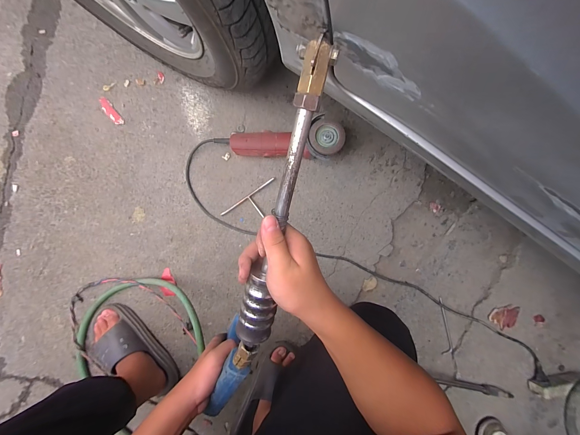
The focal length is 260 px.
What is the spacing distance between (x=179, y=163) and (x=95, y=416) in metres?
0.57

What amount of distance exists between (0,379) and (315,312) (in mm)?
927

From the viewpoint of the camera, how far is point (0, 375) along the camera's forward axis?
672 millimetres

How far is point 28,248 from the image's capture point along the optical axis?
68.7 centimetres

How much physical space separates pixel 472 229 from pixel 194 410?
0.82 metres

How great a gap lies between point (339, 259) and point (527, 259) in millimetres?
559

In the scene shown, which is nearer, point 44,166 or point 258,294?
point 258,294

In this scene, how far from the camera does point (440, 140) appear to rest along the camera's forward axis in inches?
12.27

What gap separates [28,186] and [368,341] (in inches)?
35.20

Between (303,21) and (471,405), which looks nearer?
(303,21)

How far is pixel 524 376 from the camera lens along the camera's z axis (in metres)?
0.75

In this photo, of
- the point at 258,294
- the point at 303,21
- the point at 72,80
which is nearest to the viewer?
the point at 303,21

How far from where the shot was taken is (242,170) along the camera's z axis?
0.73 metres

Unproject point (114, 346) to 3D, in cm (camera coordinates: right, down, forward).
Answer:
(-42.2, 31.2, 62.5)

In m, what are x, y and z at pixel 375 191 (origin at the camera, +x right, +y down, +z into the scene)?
(0.246, -0.074, 0.745)

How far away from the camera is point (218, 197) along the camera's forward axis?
72.8 cm

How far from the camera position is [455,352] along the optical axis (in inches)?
29.70

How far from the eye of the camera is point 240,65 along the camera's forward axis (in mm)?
433

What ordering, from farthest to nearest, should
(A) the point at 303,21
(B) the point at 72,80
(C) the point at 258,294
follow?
1. (B) the point at 72,80
2. (C) the point at 258,294
3. (A) the point at 303,21

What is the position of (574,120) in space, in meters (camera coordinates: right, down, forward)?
(0.187, -0.064, 0.170)

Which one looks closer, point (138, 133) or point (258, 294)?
point (258, 294)

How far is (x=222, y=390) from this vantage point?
39.5 cm

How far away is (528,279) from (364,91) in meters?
0.84
